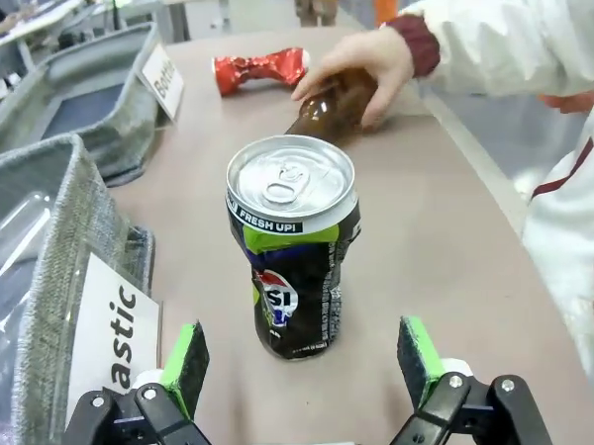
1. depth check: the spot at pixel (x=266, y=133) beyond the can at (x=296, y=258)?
Yes.
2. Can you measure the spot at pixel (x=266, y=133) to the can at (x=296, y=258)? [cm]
26
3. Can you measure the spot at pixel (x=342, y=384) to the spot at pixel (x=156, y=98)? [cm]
36
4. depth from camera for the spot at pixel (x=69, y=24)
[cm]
145
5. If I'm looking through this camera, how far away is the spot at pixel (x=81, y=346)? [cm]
16
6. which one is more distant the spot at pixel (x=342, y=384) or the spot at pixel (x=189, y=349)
spot at pixel (x=342, y=384)
